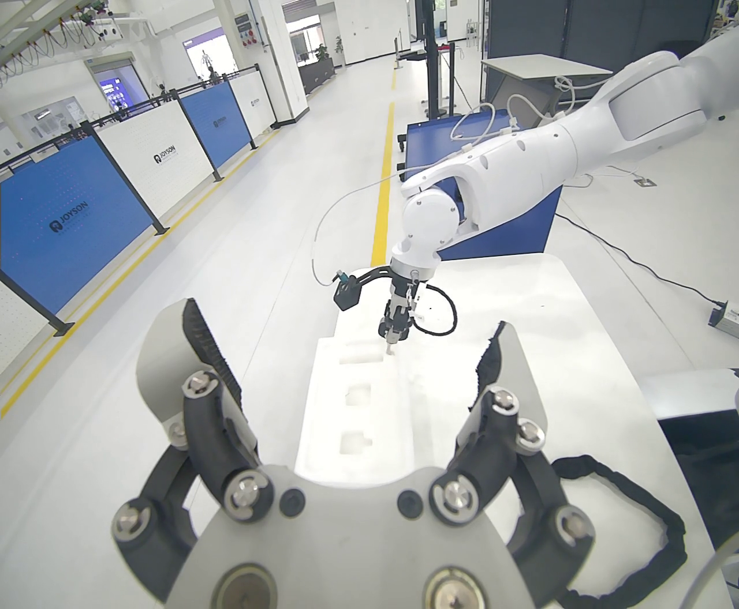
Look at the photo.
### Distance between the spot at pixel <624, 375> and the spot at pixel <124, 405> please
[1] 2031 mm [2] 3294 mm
1

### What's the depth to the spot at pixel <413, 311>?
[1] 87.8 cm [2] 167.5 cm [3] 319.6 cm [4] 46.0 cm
4

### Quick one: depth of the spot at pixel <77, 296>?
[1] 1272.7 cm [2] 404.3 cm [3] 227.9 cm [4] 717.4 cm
3

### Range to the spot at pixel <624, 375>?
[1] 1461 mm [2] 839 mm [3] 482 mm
3

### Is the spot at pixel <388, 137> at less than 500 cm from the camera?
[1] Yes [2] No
1

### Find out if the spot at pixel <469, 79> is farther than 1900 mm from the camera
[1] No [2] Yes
2

